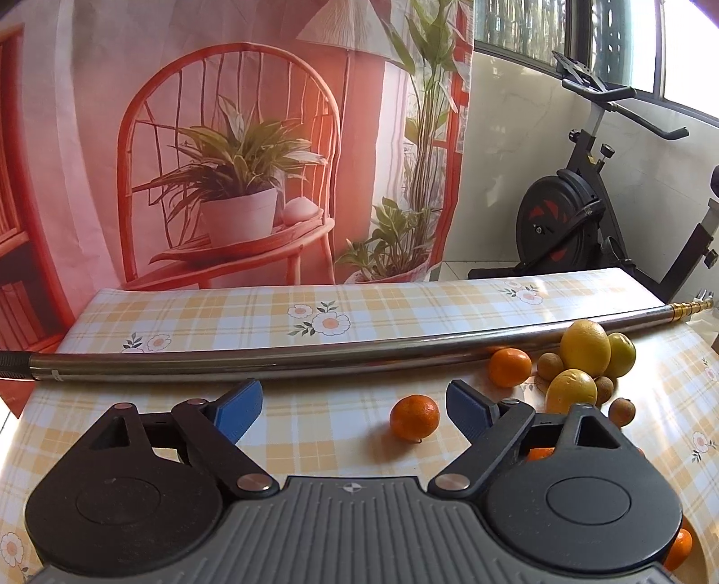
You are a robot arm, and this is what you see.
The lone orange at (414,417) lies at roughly 0.215 meters from the camera.
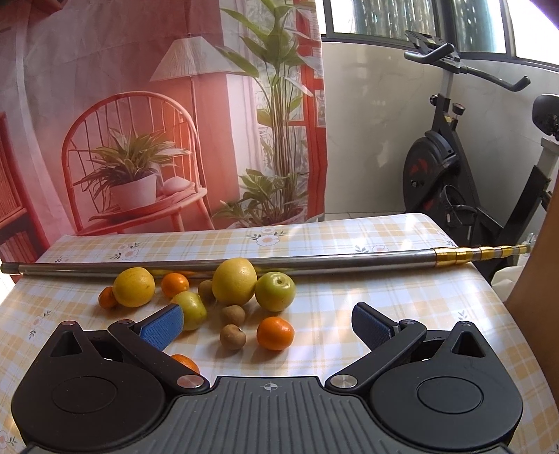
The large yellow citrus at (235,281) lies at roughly 0.296 meters from the camera.
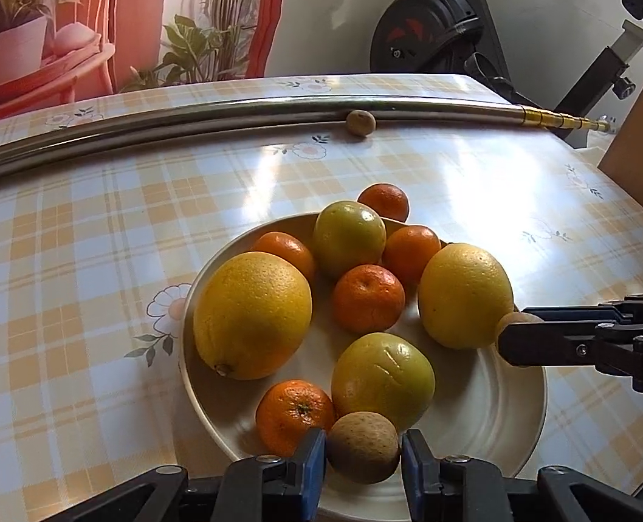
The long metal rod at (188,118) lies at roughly 0.369 meters from the camera.
